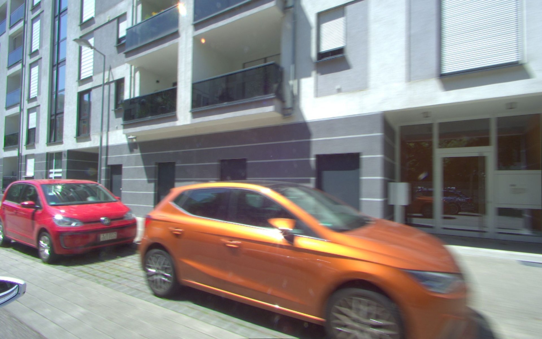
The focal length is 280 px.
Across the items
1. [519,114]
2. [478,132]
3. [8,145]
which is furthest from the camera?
[8,145]

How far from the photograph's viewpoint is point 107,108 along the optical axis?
42.6 ft

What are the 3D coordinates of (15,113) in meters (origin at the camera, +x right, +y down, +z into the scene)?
(-17.72, -4.10, 19.21)

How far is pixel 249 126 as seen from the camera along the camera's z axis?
8641mm

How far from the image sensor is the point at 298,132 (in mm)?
7697

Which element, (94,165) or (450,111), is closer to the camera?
(450,111)

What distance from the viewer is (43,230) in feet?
17.0

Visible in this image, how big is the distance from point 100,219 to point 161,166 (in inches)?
228

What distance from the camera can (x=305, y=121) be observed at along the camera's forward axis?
764 centimetres

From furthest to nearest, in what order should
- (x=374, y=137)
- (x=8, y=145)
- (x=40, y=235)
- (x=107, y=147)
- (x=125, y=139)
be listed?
(x=8, y=145)
(x=107, y=147)
(x=125, y=139)
(x=374, y=137)
(x=40, y=235)

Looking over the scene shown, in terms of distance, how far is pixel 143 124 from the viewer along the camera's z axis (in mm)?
10519

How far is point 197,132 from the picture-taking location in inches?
386

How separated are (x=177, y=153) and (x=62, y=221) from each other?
545cm

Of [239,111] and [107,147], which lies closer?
[239,111]

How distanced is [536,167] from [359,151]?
528cm

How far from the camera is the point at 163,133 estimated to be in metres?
10.8

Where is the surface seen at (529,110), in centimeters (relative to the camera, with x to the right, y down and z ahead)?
(655, -155, 703)

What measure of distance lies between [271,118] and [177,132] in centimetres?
415

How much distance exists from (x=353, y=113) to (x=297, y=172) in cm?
208

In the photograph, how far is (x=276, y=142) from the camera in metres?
8.09

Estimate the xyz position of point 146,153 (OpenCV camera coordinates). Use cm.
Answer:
(-510, -82, 1129)

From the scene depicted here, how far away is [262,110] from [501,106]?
19.2 ft

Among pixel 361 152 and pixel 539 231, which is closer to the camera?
pixel 361 152
